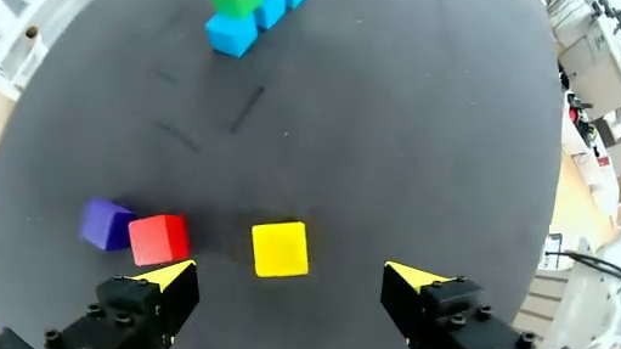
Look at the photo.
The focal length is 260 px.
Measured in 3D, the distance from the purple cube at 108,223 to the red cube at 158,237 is 0.043 metres.
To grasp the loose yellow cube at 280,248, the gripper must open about 0.030 metres.
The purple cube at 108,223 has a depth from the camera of 0.143 metres.
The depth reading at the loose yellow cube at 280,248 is 0.140 metres.
